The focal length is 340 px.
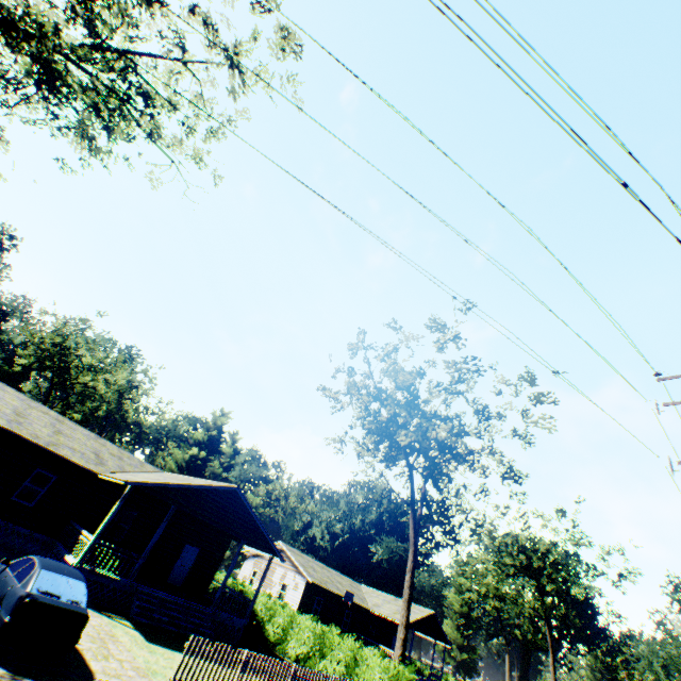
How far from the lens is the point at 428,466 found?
23109mm

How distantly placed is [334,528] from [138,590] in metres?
43.6

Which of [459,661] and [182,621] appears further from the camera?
[459,661]

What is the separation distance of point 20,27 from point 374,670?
3225 centimetres

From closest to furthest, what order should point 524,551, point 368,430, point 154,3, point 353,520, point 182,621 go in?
1. point 154,3
2. point 182,621
3. point 368,430
4. point 524,551
5. point 353,520

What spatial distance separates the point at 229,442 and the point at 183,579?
50.3 m

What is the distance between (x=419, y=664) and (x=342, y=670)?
3605cm

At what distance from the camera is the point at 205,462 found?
59656 millimetres

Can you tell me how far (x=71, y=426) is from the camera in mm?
22312

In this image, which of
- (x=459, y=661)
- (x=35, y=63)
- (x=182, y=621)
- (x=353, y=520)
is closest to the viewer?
(x=35, y=63)

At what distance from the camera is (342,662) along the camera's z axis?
19109 millimetres

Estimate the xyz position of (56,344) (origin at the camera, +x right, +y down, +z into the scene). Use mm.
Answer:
(-40313, 529, 48406)

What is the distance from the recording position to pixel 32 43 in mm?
12109

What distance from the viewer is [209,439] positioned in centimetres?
6231

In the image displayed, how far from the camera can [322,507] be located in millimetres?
66375

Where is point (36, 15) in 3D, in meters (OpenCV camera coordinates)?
(-9.91, -10.61, 11.11)

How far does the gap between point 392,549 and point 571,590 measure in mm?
23504

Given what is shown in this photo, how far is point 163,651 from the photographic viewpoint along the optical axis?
12.8 metres

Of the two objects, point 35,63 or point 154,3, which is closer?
point 154,3

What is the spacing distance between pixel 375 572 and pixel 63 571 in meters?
57.8

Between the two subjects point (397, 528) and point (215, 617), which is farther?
point (397, 528)

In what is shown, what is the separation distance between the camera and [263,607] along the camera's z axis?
24469mm

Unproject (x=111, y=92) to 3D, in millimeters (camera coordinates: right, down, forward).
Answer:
(-9202, -9970, 13664)
